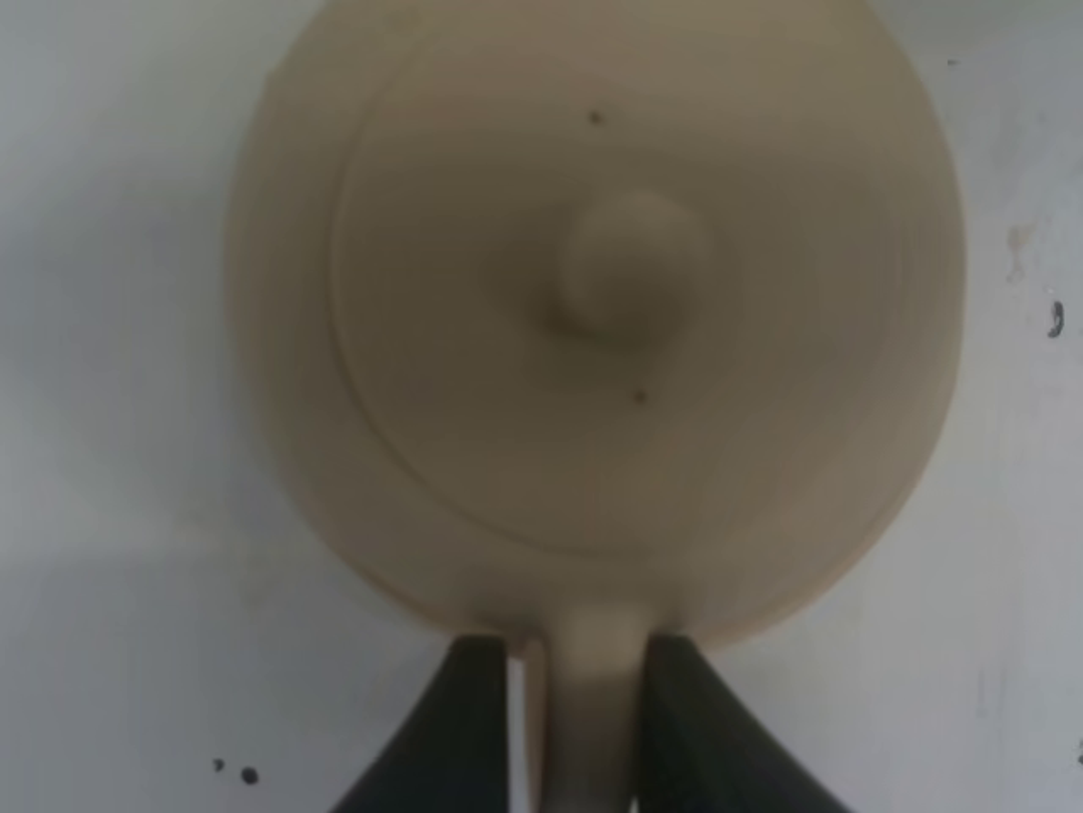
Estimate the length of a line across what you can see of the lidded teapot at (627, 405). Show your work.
Real size: about 10.7 cm
Opposite edges: (256, 405), (946, 405)
Apparent size = 946 - 256 = 690 px
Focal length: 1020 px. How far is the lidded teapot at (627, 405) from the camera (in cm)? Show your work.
Distance = focal length * real size / apparent size = 1020 * 10.7 / 690 = 15.8 cm
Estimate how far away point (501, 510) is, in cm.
15.0
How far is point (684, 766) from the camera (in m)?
0.107
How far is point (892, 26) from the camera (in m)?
0.156
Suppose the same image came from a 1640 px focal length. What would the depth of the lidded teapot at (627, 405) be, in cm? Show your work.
Distance = focal length * real size / apparent size = 1640 * 10.7 / 690 = 25.4 cm
